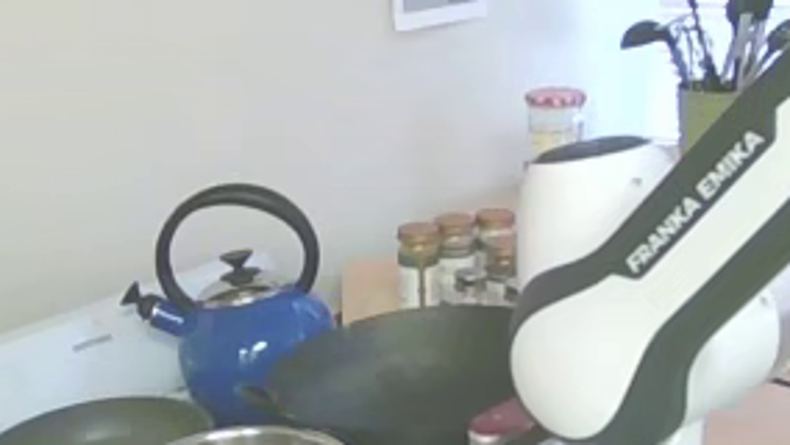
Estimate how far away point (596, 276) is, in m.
0.495
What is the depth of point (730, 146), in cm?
43.6
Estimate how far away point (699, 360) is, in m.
0.493
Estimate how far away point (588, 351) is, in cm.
50.0
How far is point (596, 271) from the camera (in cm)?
49.6
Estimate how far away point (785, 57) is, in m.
0.417
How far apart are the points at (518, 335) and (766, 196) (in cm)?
14.3
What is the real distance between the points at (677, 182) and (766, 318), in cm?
11.5
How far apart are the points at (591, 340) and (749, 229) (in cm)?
9.0
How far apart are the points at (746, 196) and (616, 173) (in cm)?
16.0
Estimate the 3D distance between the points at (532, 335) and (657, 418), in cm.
7.0
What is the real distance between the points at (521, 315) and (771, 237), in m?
0.135
